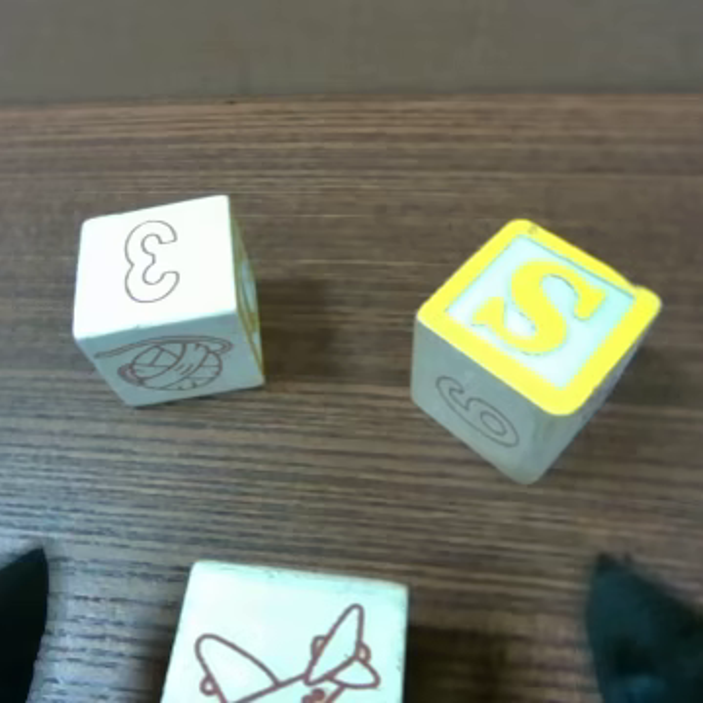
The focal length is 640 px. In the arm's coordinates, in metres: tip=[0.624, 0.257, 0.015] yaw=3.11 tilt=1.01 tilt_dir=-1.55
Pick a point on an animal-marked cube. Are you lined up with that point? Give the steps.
Animal-marked cube: pixel (534, 321)
Where the gripper would land if lowered vertically: (316, 583)
Gap right in the picture ~ 0.037 m
Gap up in the picture ~ 0.038 m
Picture right, in the arm's axes = (cos(yaw), sin(yaw)) = (cos(3.11), sin(3.11)) = (-1.000, 0.032)
Picture up, in the arm's axes = (-sin(yaw), cos(yaw)) = (-0.032, -1.000)
Move = gap right * picture right + gap up * picture up = 0.037 * (-1.000, 0.032) + 0.038 * (-0.032, -1.000) = (-0.038, -0.037) m
New position = tip + move = (0.624, 0.257) + (-0.038, -0.037) = (0.586, 0.220) m
Length of the move = sqrt((-0.038)**2 + (-0.037)**2) = 0.053 m
Lined up (within 0.02 m)? 0.053 >= 0.02, so no
